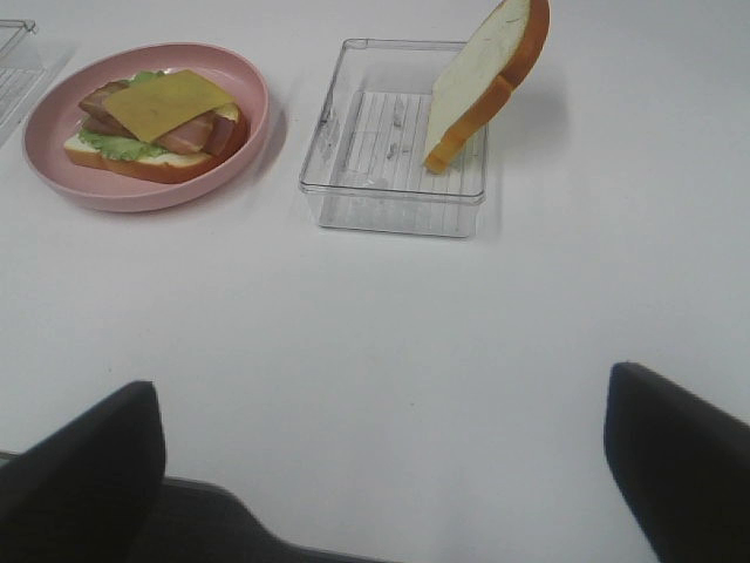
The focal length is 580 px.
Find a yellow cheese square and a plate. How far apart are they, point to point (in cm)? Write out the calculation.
Yellow cheese square: pixel (159, 104), depth ≈ 49.5 cm
Plate: pixel (95, 188), depth ≈ 48.1 cm
Offset in the image plane ≈ 8.6 cm
Depth offset = 49.5 - 48.1 = 1.4 cm
Straight-line distance = sqrt(offset in the image plane^2 + depth offset^2) = sqrt(8.6^2 + 1.4^2) = 8.7 cm
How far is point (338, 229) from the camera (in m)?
0.45
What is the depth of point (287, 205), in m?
0.47
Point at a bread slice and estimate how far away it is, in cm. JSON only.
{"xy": [496, 59], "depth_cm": 41.5}
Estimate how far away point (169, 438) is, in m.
0.35
